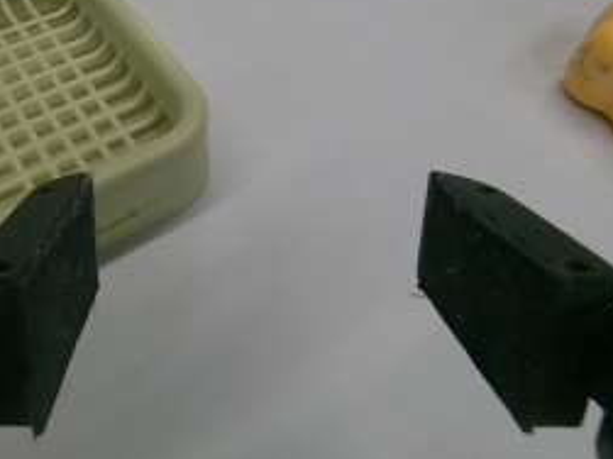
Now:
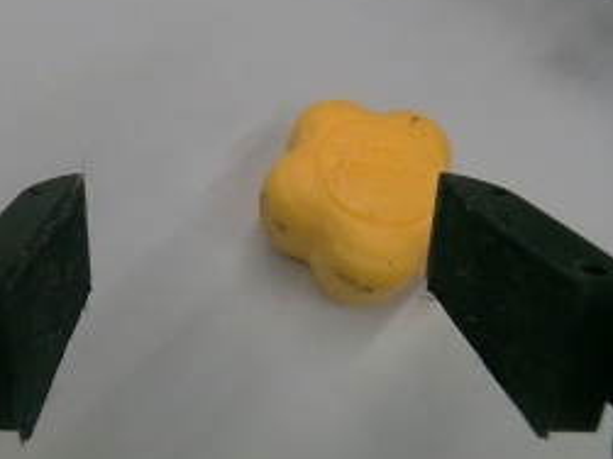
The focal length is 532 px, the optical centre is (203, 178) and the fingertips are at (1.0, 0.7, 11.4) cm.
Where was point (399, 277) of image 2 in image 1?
out of view
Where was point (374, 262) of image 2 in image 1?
out of view
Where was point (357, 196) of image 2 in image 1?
out of view
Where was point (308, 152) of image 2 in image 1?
out of view
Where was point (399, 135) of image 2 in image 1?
out of view
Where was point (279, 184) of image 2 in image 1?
[610, 34]
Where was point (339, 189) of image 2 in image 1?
out of view
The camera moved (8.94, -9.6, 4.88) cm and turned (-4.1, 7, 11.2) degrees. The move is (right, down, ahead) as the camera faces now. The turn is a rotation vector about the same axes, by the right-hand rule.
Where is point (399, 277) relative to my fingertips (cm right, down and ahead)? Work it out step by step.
Match in image 1: out of view, so can't triangulate
Depth ≈ 14.6 cm
Right of the camera = (x − centre x) × depth / focal length = (399 − 203) × 14.6 / 532 = 5.4 cm
Down from the camera = (y − centre y) × depth / focal length = (277 − 178) × 14.6 / 532 = 2.7 cm
Offset = (right, down, depth) − fingertips = (5.4, 2.7, 14.6) − (1.0, 0.7, 11.4) = (4.4, 2.0, 3.2) cm
Between the fingers? no
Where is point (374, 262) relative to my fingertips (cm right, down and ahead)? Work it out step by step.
Match in image 1: out of view, so can't triangulate
Depth ≈ 14.5 cm
Right of the camera = (x − centre x) × depth / focal length = (374 − 203) × 14.5 / 532 = 4.7 cm
Down from the camera = (y − centre y) × depth / focal length = (262 − 178) × 14.5 / 532 = 2.3 cm
Offset = (right, down, depth) − fingertips = (4.7, 2.3, 14.5) − (1.0, 0.7, 11.4) = (3.7, 1.6, 3.1) cm
Between the fingers? no
